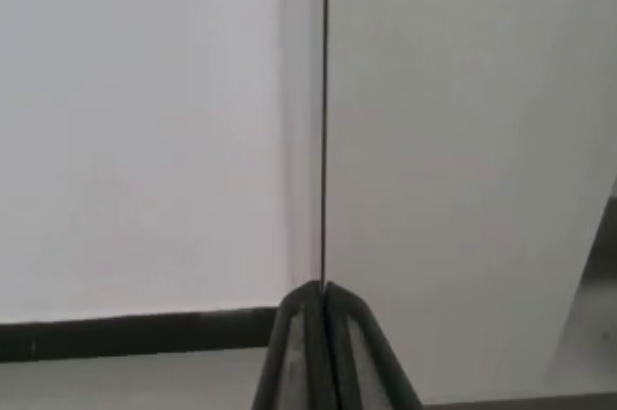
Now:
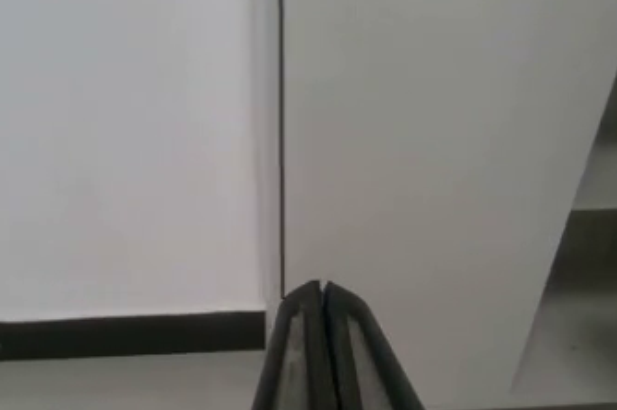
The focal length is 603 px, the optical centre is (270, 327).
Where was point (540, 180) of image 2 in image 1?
[577, 168]
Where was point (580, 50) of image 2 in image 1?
out of view
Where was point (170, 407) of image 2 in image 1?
[203, 403]
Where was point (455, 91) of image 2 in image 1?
[493, 82]
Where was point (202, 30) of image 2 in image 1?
[232, 29]
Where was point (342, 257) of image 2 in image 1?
[380, 250]
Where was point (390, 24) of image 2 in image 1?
[430, 18]
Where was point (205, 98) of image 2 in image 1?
[235, 96]
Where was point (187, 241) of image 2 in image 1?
[217, 238]
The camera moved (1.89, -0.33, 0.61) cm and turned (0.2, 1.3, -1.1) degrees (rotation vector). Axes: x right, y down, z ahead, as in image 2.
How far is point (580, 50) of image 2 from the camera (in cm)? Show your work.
Match in image 1: out of view, so can't triangulate
Depth ≈ 34.6 cm
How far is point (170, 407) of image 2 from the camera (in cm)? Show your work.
Match in image 1: (203, 403)
Lens distortion: small
With the camera's turn undone = (203, 403) rotated by (-0.2, -1.3, 1.1) degrees = (188, 404)
Parallax in x = 188 - 170 = 18 px
Pixels from centre = 188 - 270 = -82 px
Depth = (focal length * move right - pixels from centre * move ahead) / parallax = (603 * 1.89 - (-82) * 0.61) / 18 = (1139.67 - (-50.02)) / 18 = 1189.69 / 18 = 66.1 cm
